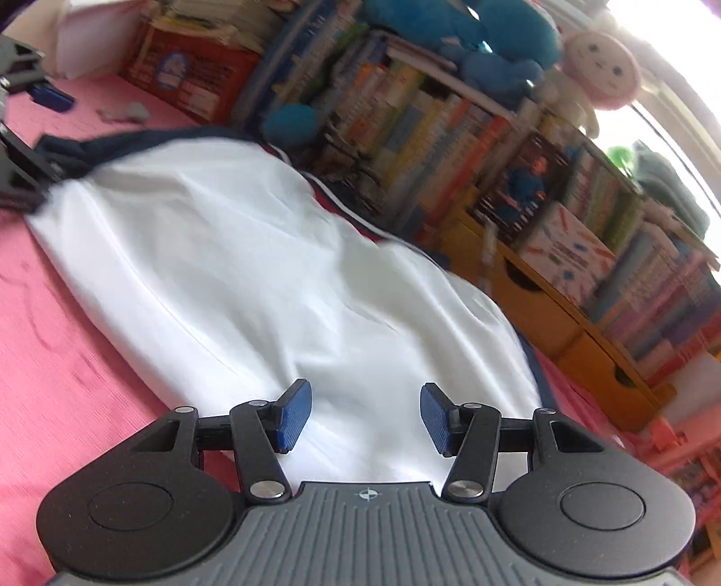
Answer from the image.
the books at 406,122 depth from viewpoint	0.429 m
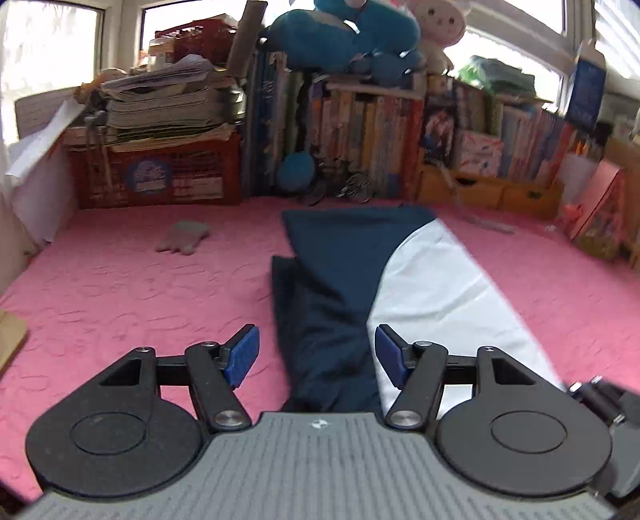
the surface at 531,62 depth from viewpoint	0.617 m
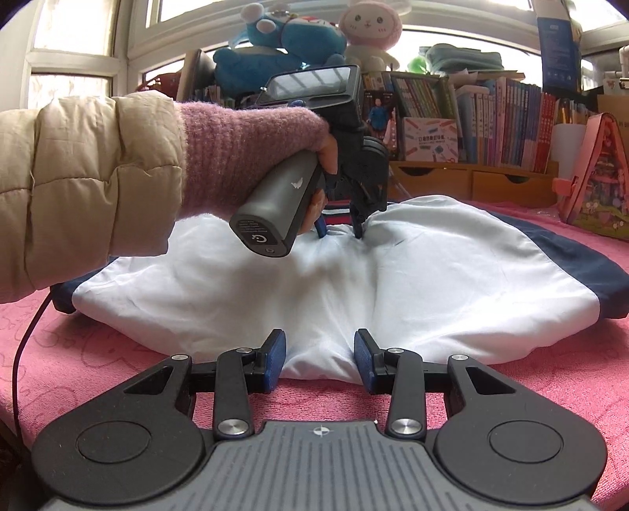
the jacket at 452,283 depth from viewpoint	0.172 m
